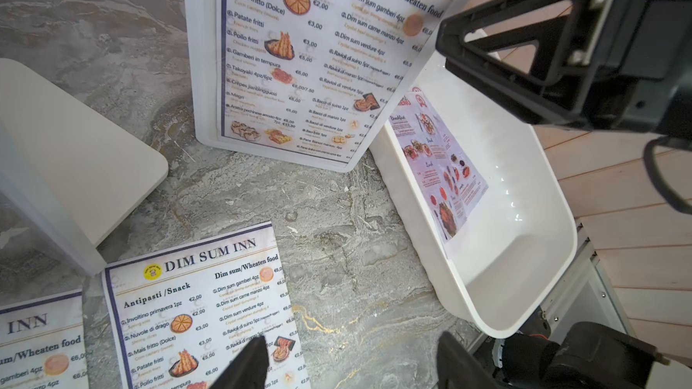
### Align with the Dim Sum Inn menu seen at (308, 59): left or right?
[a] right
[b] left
b

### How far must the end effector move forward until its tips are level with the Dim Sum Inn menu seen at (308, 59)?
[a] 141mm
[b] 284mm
a

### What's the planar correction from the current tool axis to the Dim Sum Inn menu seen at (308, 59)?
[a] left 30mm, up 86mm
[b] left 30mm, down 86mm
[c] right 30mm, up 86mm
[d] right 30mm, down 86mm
a

